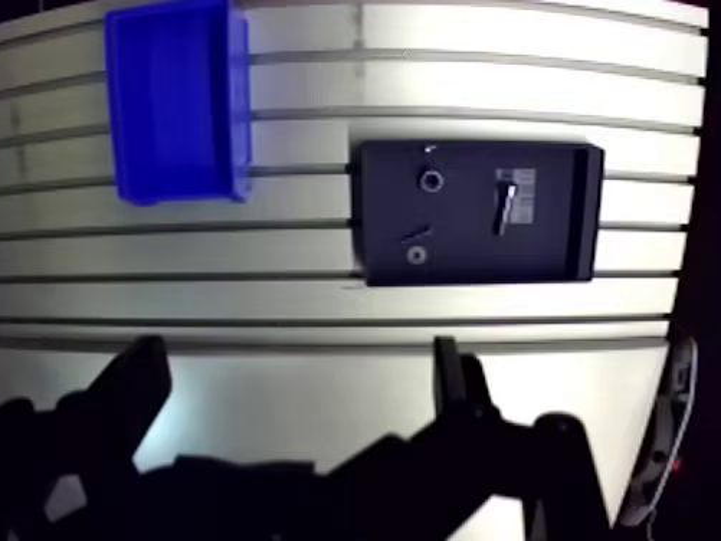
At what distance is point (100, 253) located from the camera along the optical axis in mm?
512

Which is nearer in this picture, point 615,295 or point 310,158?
point 310,158

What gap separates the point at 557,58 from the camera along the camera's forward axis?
0.436 metres

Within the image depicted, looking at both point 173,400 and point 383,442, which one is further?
point 173,400

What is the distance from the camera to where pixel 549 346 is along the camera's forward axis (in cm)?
53.6

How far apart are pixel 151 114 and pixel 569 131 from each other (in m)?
0.376

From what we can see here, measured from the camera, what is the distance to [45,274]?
0.523 meters

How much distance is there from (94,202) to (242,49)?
21.2 centimetres

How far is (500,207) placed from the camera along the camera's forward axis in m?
0.477

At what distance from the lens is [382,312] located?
528 millimetres

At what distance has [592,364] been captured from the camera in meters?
0.537

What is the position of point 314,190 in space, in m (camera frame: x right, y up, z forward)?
(-0.041, 0.071, 0.487)

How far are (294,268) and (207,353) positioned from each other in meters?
0.129

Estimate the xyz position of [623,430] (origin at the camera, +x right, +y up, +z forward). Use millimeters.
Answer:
(304, -186, 568)

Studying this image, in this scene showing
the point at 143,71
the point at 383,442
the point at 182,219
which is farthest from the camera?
the point at 182,219

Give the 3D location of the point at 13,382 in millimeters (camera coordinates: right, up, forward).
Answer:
(-421, -130, 561)

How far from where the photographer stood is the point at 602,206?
1.587ft

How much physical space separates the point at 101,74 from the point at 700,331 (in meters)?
1.763

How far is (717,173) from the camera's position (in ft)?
4.437

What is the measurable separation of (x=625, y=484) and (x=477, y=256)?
0.374 m

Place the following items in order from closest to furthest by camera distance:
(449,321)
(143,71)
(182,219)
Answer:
(143,71) < (182,219) < (449,321)

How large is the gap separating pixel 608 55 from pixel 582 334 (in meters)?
0.280
